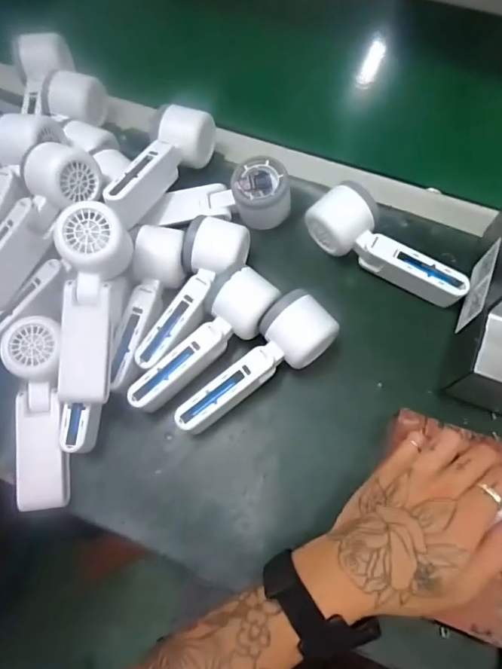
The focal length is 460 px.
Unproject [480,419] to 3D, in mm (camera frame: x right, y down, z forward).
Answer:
(211, 78, 422)

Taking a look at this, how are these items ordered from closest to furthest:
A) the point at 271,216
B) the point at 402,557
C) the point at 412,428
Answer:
the point at 402,557
the point at 412,428
the point at 271,216

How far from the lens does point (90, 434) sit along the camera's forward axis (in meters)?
0.408

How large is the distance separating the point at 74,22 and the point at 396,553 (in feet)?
3.557

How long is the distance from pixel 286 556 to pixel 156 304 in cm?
24.5

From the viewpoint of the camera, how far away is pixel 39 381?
0.409 metres

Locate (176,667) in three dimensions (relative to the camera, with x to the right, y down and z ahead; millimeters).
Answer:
(-50, 223, 308)

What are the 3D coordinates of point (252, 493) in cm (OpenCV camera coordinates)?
(0.2, 14.3, 41.2)

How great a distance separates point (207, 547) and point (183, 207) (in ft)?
1.065

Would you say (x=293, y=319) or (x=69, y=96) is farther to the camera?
(x=69, y=96)

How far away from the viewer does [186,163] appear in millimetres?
487

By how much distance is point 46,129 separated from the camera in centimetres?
44.2

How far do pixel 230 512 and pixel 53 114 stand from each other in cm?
46.5

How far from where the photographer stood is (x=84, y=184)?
16.82 inches

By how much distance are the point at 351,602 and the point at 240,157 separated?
0.447 meters

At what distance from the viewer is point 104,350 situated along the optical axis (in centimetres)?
39.2

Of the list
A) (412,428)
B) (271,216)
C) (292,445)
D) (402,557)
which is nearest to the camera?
(402,557)

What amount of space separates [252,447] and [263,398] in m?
0.047

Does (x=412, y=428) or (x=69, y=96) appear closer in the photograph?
(x=412, y=428)

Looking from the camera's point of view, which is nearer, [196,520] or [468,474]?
[468,474]

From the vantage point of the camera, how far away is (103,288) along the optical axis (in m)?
0.390

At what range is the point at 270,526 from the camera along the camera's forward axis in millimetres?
402

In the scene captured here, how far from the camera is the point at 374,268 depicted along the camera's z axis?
1.508 feet
